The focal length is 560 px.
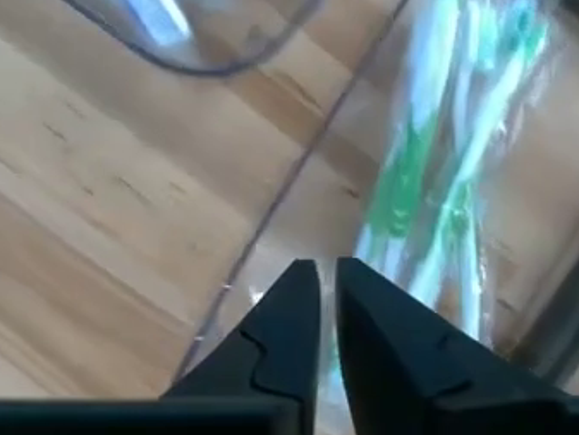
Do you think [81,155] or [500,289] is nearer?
[81,155]

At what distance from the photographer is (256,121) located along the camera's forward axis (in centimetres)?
25.8

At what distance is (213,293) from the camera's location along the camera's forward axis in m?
0.26

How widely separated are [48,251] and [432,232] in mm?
172

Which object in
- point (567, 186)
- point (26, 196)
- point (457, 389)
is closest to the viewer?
point (457, 389)

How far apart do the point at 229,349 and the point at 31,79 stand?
21.6 centimetres

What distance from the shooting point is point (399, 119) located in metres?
0.25

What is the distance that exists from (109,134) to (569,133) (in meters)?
0.23

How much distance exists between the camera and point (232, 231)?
0.856 ft

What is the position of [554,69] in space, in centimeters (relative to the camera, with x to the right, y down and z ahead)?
(13.2, -7.4, 27.5)

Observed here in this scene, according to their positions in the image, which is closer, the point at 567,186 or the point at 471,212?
the point at 471,212

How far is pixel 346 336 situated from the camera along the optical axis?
0.305ft

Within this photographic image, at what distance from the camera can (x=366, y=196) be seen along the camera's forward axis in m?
0.27

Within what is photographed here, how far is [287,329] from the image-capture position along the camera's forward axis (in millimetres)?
75

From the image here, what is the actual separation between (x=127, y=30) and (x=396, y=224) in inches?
5.88

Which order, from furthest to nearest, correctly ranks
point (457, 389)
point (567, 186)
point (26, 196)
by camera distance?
point (567, 186)
point (26, 196)
point (457, 389)

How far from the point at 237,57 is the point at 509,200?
0.15 m

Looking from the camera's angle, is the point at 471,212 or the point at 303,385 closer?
the point at 303,385

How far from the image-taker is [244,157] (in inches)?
10.17

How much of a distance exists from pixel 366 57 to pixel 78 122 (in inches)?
5.38

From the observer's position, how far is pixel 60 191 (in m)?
0.25

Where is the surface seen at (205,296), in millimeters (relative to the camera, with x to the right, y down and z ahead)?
(-39, 36, 262)

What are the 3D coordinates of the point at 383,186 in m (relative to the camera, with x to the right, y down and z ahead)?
(0.043, -0.015, 0.256)
